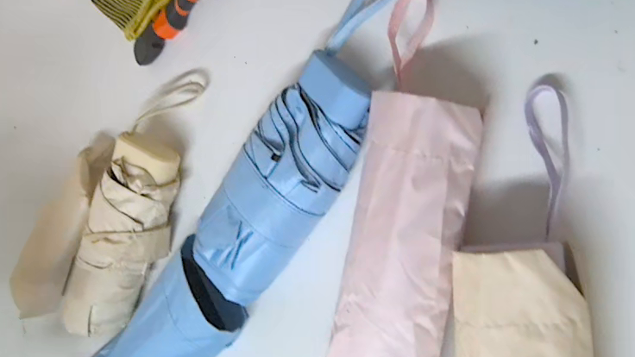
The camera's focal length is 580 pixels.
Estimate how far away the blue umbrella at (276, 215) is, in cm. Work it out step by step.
Real size ≈ 6.4 cm
Opposite edges: (224, 178), (306, 237)
Size in the image = sqrt((306 - 224)^2 + (237 - 178)^2) = 101 px
Depth = focal length * real size / size in the image = 580 * 6.4 / 101 = 36.8 cm
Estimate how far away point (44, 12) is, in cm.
61.7
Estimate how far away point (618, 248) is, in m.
0.281
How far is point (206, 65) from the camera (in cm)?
45.4
